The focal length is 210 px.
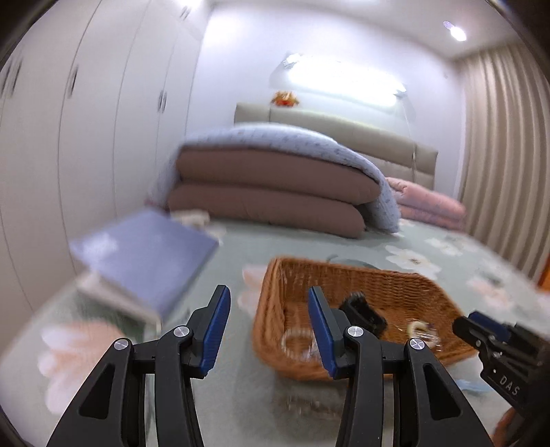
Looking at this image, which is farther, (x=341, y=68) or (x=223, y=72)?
(x=223, y=72)

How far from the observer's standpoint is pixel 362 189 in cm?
60.2

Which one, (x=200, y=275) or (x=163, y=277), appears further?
(x=200, y=275)

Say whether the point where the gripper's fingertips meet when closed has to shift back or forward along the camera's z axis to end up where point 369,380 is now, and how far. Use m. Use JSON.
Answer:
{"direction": "back", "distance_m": 0.081}

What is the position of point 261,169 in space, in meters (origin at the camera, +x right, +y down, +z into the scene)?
(-0.027, -0.183, 0.569)

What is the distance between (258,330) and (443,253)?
0.797 metres

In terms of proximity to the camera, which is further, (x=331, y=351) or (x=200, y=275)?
(x=200, y=275)

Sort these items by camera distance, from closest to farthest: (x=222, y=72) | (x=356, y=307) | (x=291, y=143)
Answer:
(x=356, y=307), (x=291, y=143), (x=222, y=72)

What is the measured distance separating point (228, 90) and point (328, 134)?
38.87 inches

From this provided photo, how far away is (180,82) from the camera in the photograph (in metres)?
1.346

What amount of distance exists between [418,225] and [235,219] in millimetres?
998

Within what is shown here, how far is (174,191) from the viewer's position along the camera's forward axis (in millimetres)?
600

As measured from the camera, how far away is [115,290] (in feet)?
0.792

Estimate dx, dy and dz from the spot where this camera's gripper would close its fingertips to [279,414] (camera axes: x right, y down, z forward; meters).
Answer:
(0.009, 0.130, 0.013)

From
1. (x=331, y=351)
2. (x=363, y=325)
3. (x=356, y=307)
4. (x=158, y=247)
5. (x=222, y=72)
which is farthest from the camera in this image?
(x=222, y=72)

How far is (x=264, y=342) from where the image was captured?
15.5cm

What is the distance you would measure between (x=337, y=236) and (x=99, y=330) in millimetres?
614

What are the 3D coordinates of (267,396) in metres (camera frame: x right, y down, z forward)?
(-0.003, 0.156, 0.161)

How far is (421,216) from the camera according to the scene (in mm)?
1077

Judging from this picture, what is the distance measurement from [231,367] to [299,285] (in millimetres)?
154

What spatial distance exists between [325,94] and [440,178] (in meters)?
1.435

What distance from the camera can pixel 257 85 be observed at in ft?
5.083

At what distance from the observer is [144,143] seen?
3.871 feet

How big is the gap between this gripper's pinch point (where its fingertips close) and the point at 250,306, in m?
0.174

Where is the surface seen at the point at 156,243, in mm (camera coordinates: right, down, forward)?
(-199, 15, 330)

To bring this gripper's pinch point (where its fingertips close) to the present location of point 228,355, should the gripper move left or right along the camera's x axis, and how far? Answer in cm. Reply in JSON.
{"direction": "left", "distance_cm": 4.6}

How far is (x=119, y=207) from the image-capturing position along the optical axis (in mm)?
1068
